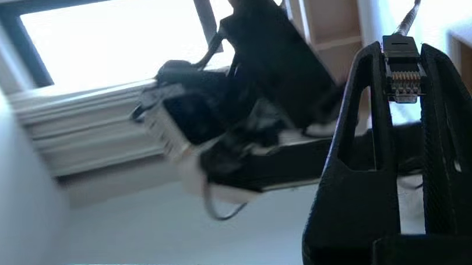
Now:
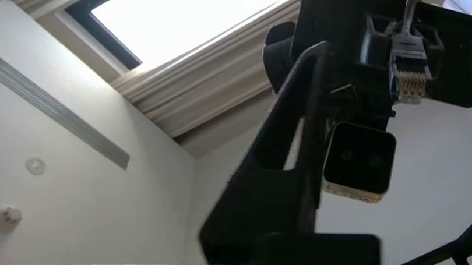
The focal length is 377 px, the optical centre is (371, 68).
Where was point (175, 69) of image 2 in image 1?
[88, 100]
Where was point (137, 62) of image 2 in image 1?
[48, 82]
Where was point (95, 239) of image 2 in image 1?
out of view
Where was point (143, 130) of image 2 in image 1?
[24, 160]
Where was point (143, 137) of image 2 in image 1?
[17, 168]
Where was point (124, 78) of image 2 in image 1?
[26, 94]
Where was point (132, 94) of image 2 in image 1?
[28, 115]
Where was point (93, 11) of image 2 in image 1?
[22, 17]
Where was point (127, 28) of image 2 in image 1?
[55, 44]
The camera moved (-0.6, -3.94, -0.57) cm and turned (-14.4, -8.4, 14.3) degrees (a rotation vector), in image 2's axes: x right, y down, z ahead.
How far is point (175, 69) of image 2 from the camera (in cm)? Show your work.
Match in image 1: (88, 100)
Lens distortion: small
Without the rotation = (88, 100) rotated by (14.4, 8.4, -14.3) degrees = (172, 63)
Shift in y = 63 − 69 = -6 px, too small to triangulate
Depth ≈ 267.7 cm
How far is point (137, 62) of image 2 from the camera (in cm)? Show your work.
Match in image 1: (48, 82)
Lens distortion: small
Without the rotation = (48, 82) rotated by (14.4, 8.4, -14.3) degrees = (135, 56)
Shift in y = 56 − 62 = -6 px, too small to triangulate
Depth ≈ 275.0 cm
